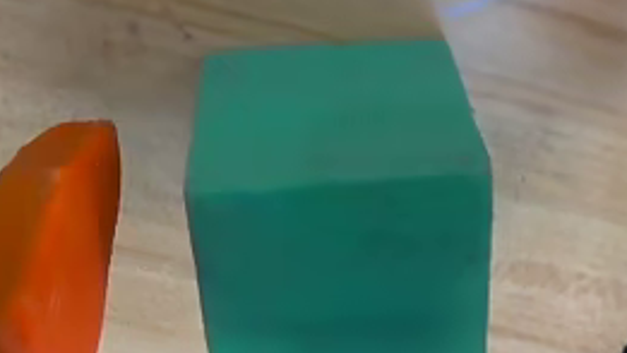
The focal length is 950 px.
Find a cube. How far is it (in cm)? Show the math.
Location: (339, 210)
Opposite edges: (189, 226), (492, 210)
Size in the image = sqrt((492 - 189)**2 + (226 - 210)**2) = 303 px
Real size ~ 3.9 cm
Distance from the camera = focal length * real size / size in the image = 950 * 3.9 / 303 = 12.2 cm
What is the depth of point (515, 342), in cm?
19.2
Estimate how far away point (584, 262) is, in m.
0.18
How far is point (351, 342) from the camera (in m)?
0.13
